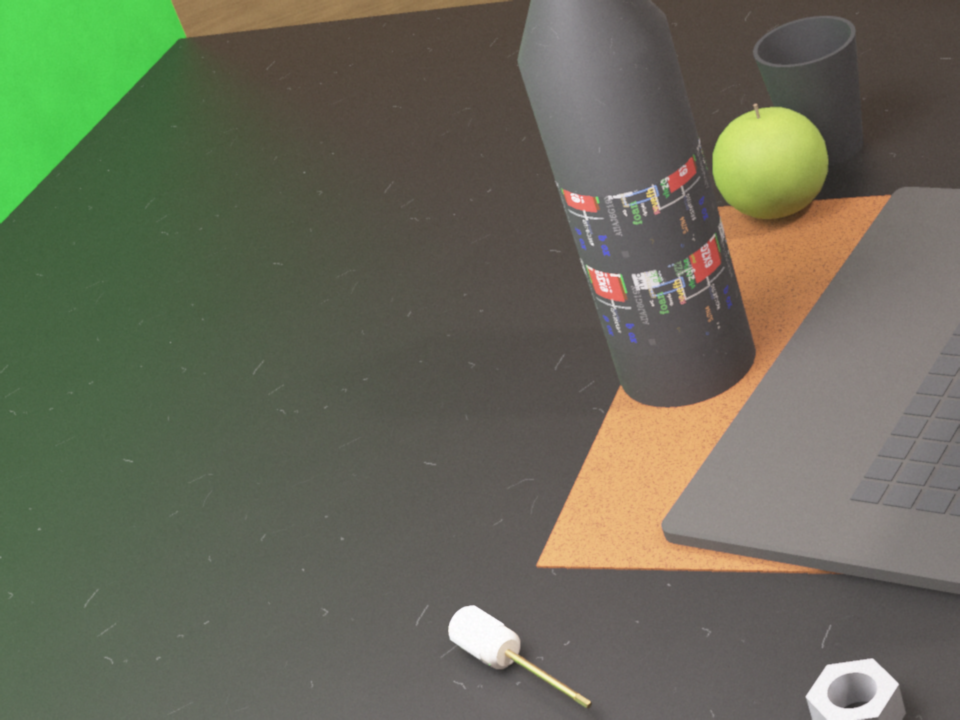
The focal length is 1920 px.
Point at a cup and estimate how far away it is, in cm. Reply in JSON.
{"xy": [817, 80], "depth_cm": 132.1}
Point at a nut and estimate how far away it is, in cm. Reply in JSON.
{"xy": [853, 689], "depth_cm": 94.0}
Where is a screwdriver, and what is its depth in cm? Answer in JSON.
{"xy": [498, 646], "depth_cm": 102.8}
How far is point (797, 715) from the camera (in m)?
0.95
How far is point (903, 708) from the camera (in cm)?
92.6
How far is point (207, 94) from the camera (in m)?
1.81
